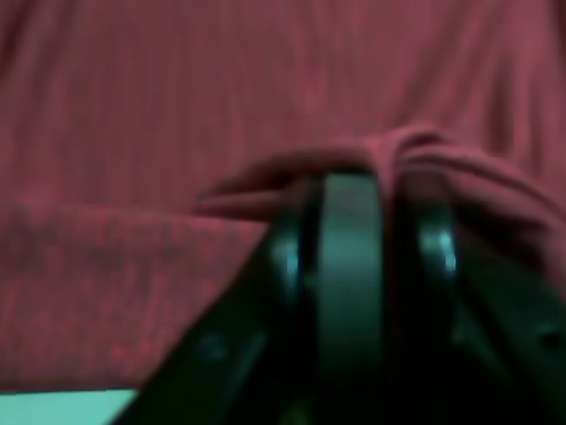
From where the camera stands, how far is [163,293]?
17.8cm

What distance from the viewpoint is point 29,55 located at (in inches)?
9.53

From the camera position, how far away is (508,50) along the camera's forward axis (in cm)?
23.1

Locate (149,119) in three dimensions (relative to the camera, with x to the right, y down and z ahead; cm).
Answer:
(-3.7, -2.6, 23.1)

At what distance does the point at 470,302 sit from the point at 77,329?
0.116 m

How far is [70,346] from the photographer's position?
180mm

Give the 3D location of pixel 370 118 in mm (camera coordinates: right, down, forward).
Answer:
(26, -27, 225)

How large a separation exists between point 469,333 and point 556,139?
15.1cm

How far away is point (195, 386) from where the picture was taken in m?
0.077

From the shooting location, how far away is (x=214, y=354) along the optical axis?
0.082m

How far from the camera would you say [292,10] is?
0.796 feet

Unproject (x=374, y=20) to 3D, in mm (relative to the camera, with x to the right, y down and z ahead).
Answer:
(29, -58, 239)

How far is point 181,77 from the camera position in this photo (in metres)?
0.236

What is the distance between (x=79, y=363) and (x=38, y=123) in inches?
3.25

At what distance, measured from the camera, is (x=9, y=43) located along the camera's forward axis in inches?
9.64

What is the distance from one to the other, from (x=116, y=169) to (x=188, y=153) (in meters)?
0.020
